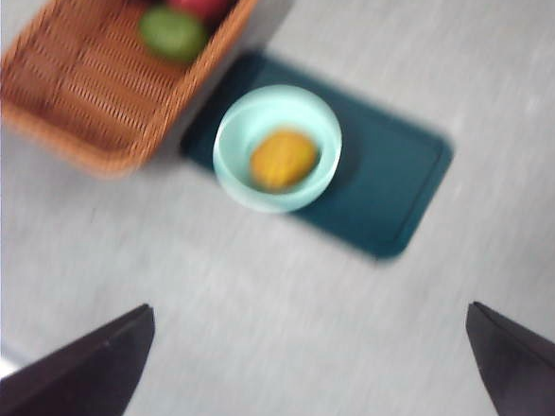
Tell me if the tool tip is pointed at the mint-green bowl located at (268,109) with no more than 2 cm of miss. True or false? false
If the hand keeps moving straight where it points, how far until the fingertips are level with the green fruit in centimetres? 37
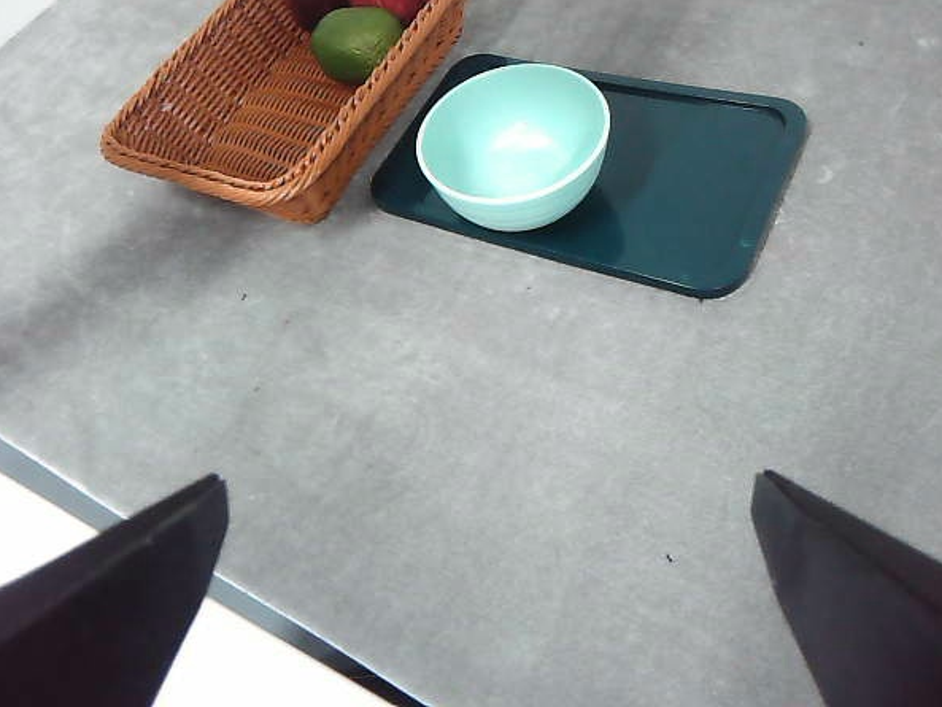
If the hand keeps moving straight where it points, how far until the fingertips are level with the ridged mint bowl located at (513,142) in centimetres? 40
